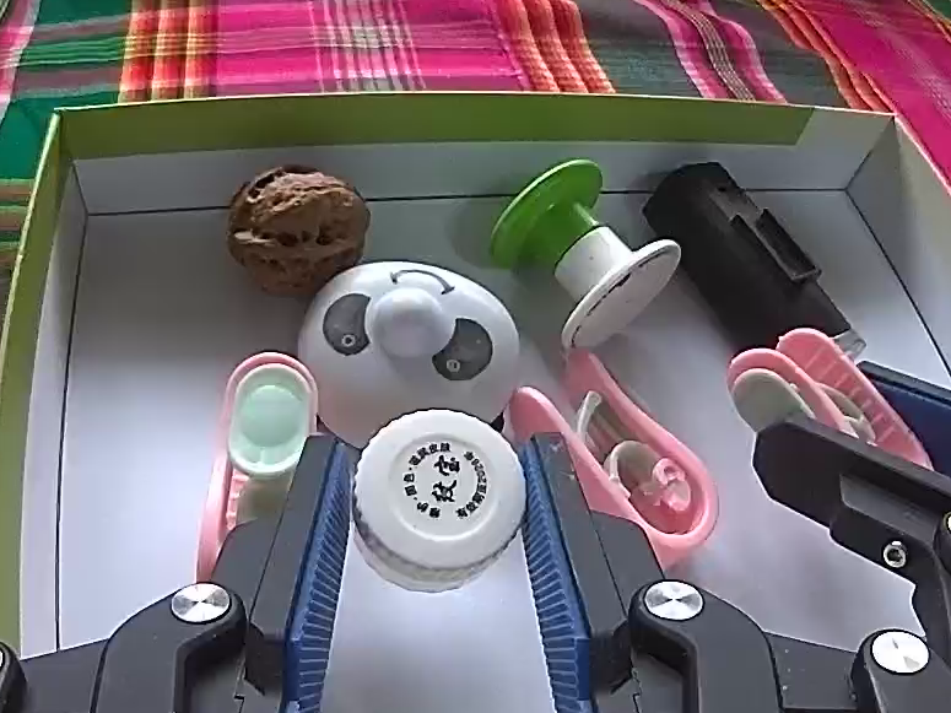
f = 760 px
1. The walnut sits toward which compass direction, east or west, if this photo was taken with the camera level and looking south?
East
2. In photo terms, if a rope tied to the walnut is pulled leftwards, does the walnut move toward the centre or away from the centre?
Away from the centre
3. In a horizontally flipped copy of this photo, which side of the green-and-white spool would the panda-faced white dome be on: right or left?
Right
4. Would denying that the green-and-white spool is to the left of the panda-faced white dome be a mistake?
No
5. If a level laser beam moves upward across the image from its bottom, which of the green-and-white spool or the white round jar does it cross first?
The white round jar
